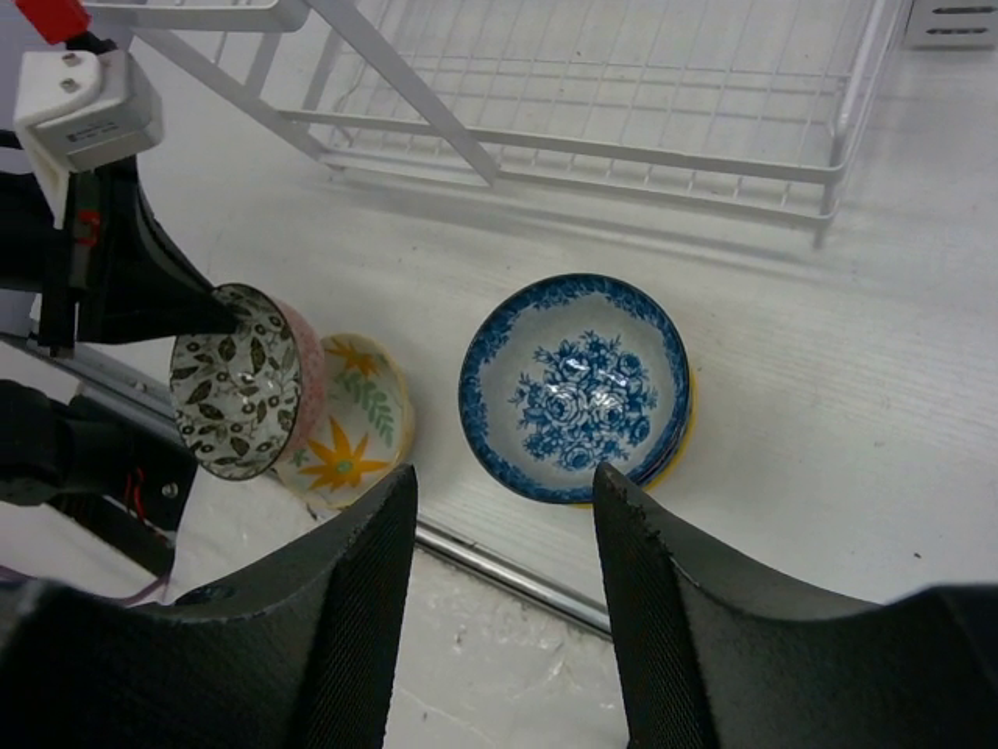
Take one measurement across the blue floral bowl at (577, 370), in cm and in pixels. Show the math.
True size ≈ 11.5 cm
Edges: (463, 429), (682, 346)
Size in the image = √((682 - 463)² + (429 - 346)²) = 234 px
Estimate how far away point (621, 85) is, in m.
0.431
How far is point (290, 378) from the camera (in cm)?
39.2
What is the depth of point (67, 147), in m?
0.244
